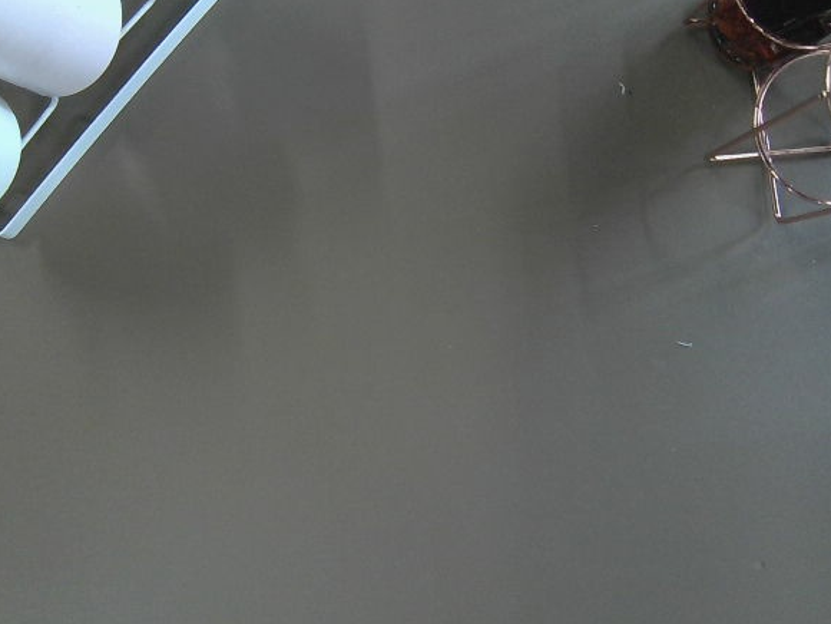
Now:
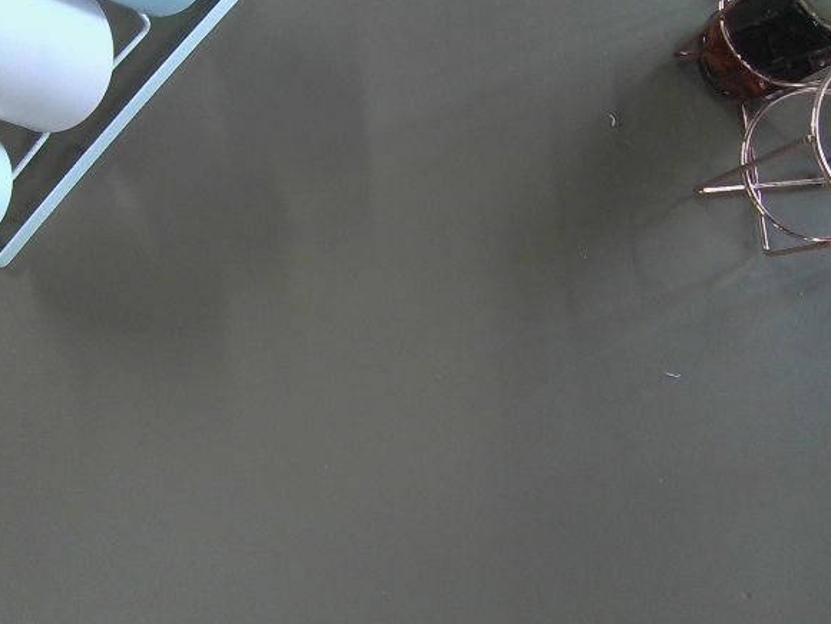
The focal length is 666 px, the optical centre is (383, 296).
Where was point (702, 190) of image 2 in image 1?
[714, 157]
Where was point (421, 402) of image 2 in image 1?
[432, 371]
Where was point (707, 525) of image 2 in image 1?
[718, 494]
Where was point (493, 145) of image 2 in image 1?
[502, 113]
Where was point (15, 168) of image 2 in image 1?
[24, 135]
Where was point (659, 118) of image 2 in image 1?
[670, 85]
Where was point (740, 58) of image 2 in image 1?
[752, 21]
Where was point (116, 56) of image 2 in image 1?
[126, 22]
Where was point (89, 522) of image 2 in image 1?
[100, 492]
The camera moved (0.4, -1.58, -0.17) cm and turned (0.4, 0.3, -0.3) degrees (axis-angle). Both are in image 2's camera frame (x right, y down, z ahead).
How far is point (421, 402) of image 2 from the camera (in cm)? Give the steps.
Same point in image 1: (432, 371)
Lens distortion: small
Without the rotation = (432, 371) rotated by (-0.4, -0.3, 0.3) degrees = (428, 376)
Disparity in y = 376 - 402 = -26 px
Pixels from centre = 376 - 296 = 80 px
Depth = (focal length * move down - pixels from centre * move ahead) / disparity = (666 * (-1.58) - 80 * (-0.17)) / (-26) = (-1052.28 - (-13.6)) / (-26) = -1038.68 / (-26) = 39.9 cm
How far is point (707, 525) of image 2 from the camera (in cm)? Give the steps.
Same point in image 1: (718, 494)
Lens distortion: small
Without the rotation = (718, 494) rotated by (-0.4, -0.3, 0.3) degrees = (713, 500)
Disparity in y = 500 - 525 = -25 px
Pixels from centre = 500 - 296 = 204 px
Depth = (focal length * move down - pixels from centre * move ahead) / disparity = (666 * (-1.58) - 204 * (-0.17)) / (-25) = (-1052.28 - (-34.68)) / (-25) = -1017.6 / (-25) = 40.7 cm
